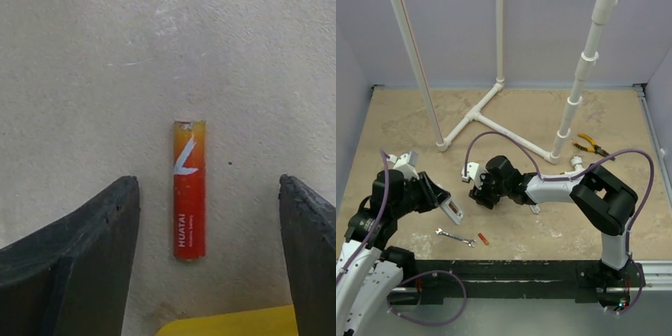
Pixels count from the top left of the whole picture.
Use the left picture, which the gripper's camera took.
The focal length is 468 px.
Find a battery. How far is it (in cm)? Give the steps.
Position in the image: (188, 190)
Edge pixels: (189, 122), (189, 259)
Apparent size = 259 − 122 = 137 px
Actual size ≈ 4.3 cm
Distance = focal length × actual size / apparent size = 468 × 4.3 / 137 = 14.7 cm
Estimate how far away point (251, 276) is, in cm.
15.4
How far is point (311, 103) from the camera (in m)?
0.16
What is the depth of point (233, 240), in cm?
15.5
